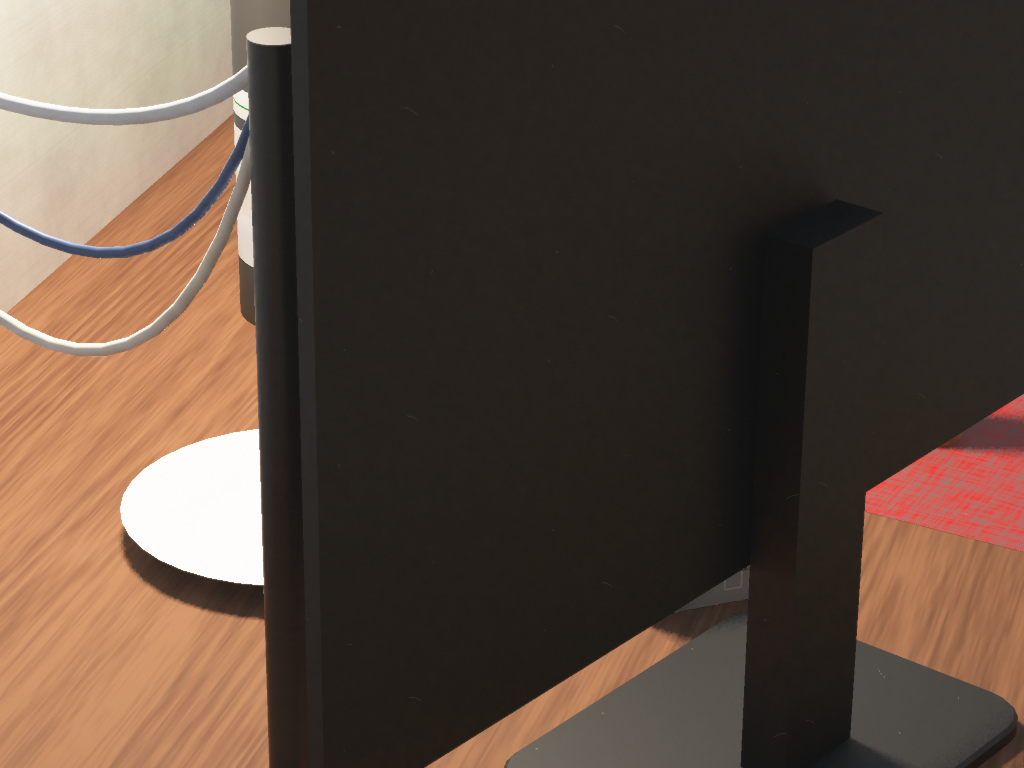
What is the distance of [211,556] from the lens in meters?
1.611

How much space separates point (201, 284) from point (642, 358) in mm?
190

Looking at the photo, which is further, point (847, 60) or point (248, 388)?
point (248, 388)

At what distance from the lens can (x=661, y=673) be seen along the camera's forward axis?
1498 mm

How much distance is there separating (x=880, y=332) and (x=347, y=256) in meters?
0.396

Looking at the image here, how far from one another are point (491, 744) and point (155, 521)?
275mm

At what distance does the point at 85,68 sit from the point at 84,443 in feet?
1.121

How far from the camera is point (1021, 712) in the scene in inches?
58.50

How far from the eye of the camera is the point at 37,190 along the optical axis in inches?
76.41

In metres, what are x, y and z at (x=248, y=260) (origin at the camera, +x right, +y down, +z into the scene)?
(-0.165, -0.077, 1.889)

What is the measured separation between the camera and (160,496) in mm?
1662

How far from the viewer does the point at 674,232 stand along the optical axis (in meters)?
1.253

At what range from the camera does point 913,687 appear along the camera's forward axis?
1487mm

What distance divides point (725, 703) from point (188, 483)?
14.42 inches

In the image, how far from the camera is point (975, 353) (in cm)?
149.3

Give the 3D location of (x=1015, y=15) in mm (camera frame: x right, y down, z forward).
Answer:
(238, -174, 1429)

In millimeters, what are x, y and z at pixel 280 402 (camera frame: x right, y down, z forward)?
(-97, 8, 1270)

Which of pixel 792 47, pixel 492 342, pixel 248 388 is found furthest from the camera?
pixel 248 388

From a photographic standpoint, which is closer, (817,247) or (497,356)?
(497,356)

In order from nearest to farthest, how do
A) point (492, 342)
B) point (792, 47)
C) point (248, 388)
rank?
1. point (492, 342)
2. point (792, 47)
3. point (248, 388)

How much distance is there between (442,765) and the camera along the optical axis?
143.8cm

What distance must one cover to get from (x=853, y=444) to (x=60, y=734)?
0.410 metres
